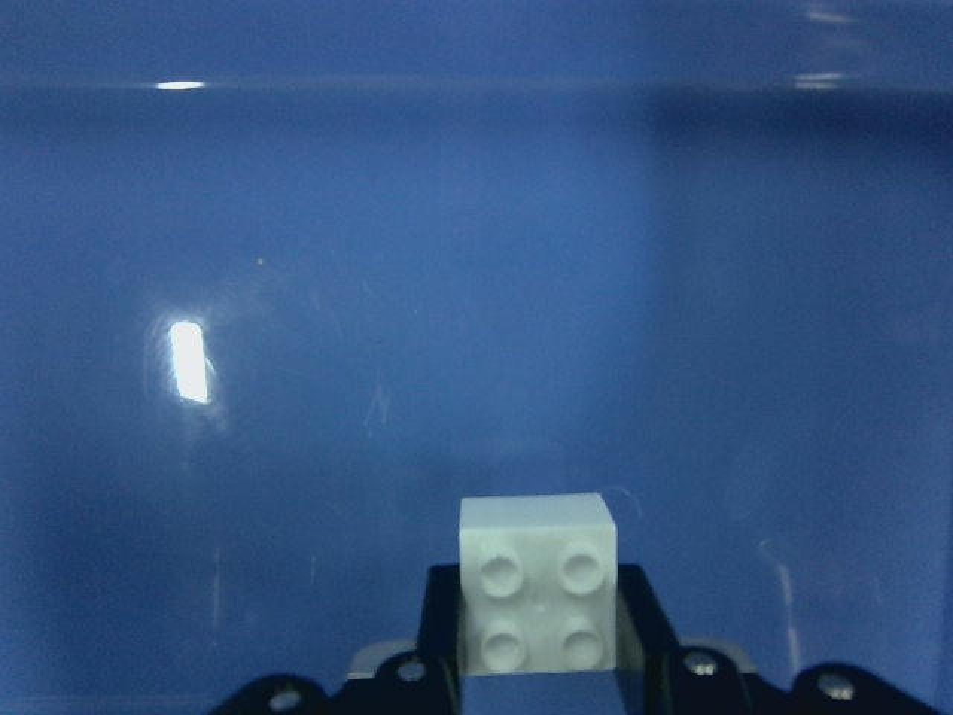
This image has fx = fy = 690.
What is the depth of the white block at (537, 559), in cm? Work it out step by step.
Real size ≈ 3.5 cm
Edge pixels: (537, 497), (539, 671)
Size in pixels = √((539 - 537)² + (671 - 497)²) = 174 px
Depth = focal length × real size / size in pixels = 690 × 3.5 / 174 = 13.9 cm
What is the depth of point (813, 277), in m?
0.176
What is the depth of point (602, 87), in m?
0.163
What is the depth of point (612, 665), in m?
0.142
